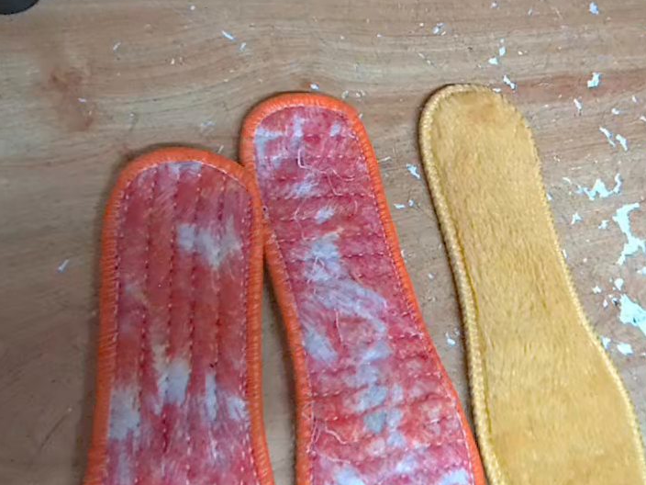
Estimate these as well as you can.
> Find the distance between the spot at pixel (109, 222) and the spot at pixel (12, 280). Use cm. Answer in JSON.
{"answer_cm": 3.5}
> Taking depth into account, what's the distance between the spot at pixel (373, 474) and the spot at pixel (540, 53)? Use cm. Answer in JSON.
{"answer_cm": 21.3}
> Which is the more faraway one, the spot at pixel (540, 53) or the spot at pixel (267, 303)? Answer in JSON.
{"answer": "spot at pixel (540, 53)"}
